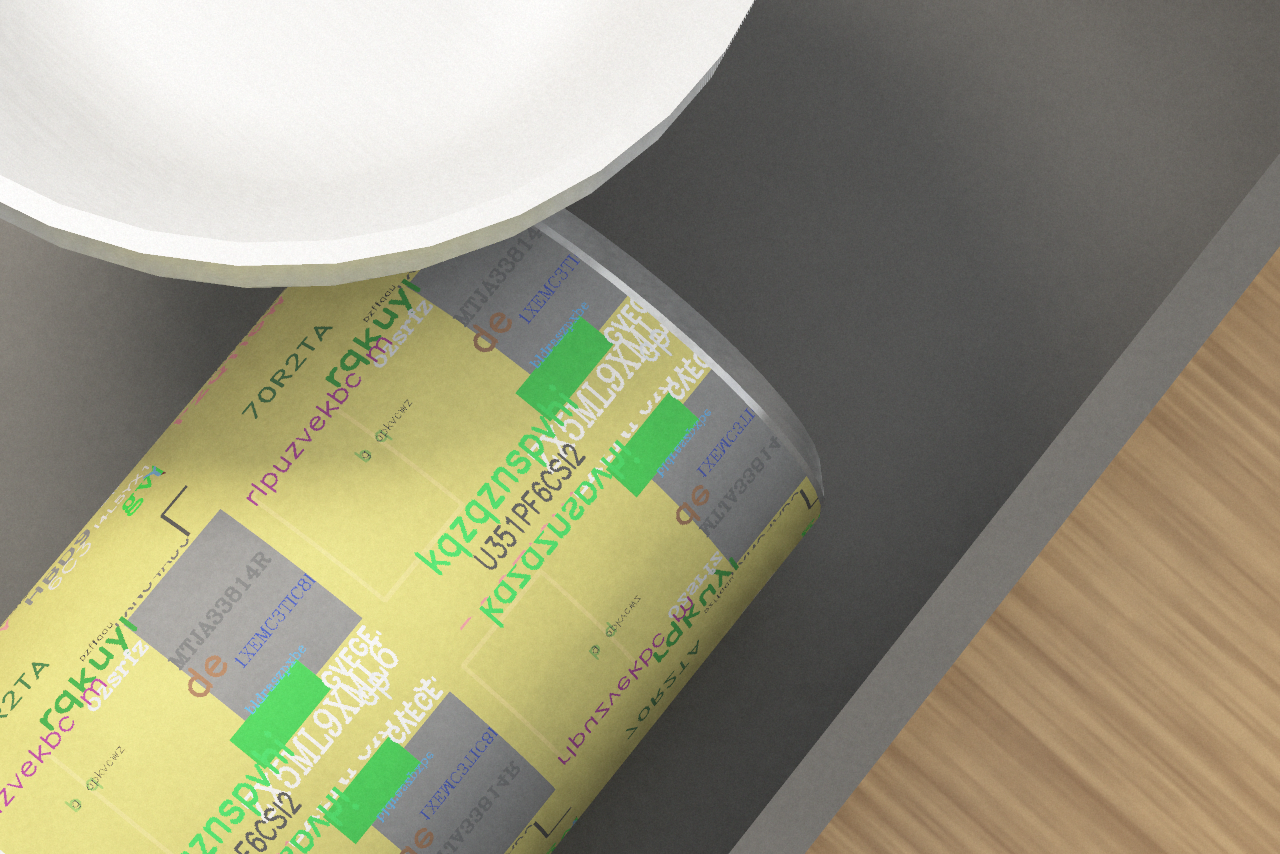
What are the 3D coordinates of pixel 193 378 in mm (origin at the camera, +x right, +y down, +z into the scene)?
(-64, -7, 500)

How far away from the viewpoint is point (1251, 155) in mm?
510

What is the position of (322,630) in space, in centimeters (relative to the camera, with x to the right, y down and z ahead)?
(-3.8, 2.5, 41.9)

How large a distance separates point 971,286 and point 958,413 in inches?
0.75

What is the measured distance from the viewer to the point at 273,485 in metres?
0.43

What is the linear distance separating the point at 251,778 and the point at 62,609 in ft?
0.12

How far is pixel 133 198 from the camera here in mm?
431

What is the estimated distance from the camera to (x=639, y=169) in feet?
1.67

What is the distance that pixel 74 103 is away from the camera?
44.2 cm

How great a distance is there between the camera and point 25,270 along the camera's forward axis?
0.50m

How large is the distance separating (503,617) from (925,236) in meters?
0.11

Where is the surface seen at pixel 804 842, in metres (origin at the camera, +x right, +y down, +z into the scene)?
(0.020, 0.050, 0.417)

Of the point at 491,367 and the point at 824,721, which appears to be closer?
the point at 491,367

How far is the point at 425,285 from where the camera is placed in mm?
432

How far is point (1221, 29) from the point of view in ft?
1.69

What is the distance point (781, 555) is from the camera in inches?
17.87

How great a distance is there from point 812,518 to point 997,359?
2.35 inches

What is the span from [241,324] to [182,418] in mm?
57

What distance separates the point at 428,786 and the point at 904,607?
99 millimetres
